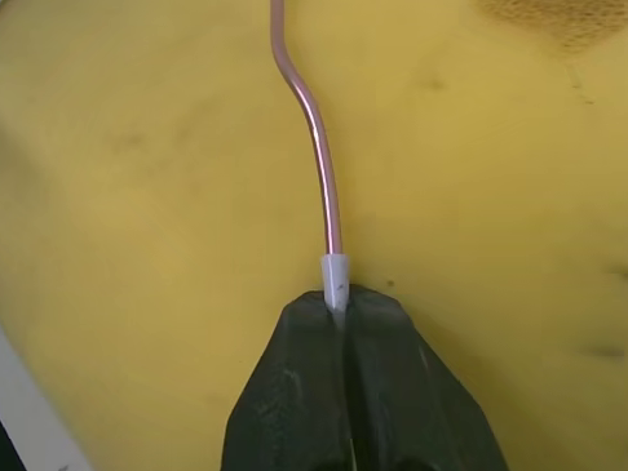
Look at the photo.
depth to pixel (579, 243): 88 mm
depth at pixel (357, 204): 102 mm
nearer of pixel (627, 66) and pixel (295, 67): pixel (627, 66)
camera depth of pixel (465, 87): 102 mm
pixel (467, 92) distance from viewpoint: 101 mm
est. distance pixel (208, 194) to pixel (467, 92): 59 mm
